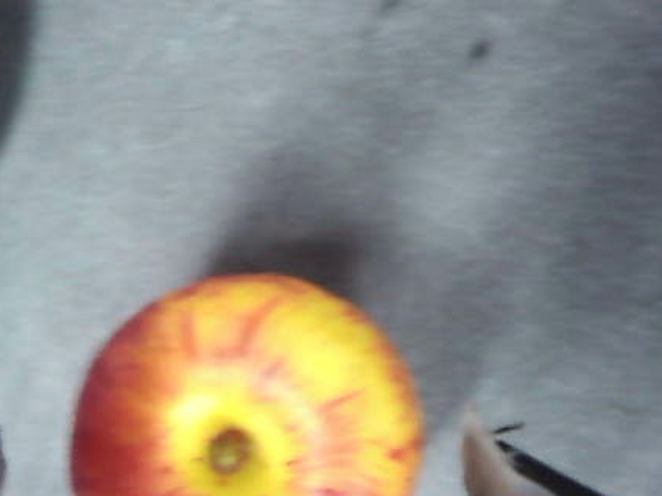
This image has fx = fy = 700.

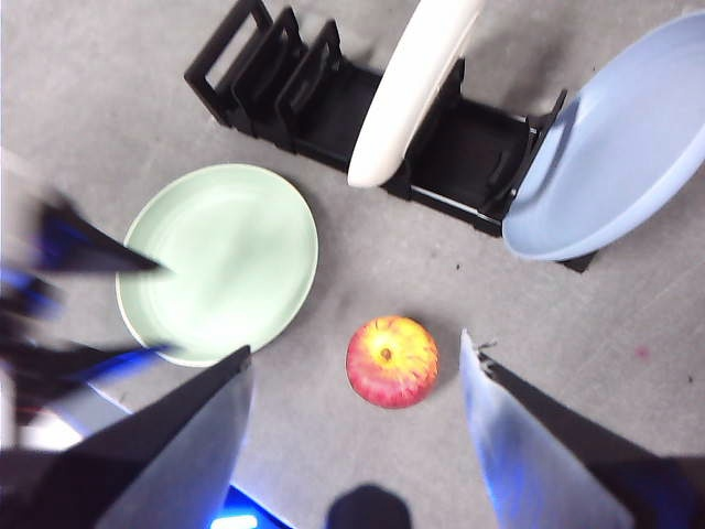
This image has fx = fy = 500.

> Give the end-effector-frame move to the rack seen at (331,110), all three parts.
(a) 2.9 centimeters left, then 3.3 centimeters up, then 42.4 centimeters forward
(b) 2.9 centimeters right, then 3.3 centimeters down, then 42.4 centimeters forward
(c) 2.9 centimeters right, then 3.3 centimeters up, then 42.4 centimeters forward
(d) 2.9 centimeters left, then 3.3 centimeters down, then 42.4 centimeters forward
a
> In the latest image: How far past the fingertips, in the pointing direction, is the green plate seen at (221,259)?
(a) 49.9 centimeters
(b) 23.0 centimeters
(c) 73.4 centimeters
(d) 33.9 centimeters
d
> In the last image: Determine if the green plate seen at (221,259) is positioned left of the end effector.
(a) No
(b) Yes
b
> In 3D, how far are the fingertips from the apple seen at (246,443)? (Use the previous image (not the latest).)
0.7 centimeters.
